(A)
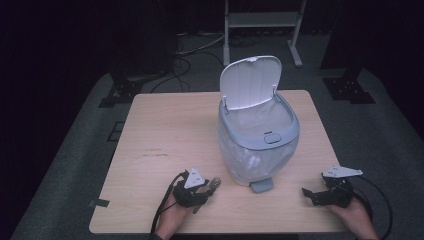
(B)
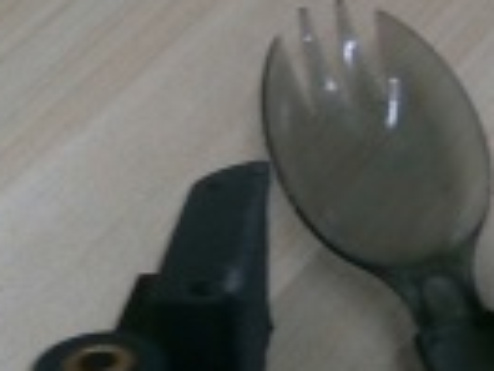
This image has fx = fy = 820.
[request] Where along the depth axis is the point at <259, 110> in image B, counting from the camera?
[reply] About 12.5 cm
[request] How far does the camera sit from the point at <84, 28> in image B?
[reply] About 14.2 cm
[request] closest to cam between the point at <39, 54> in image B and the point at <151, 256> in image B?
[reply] The point at <151, 256> in image B
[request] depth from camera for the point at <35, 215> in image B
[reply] About 12.3 cm
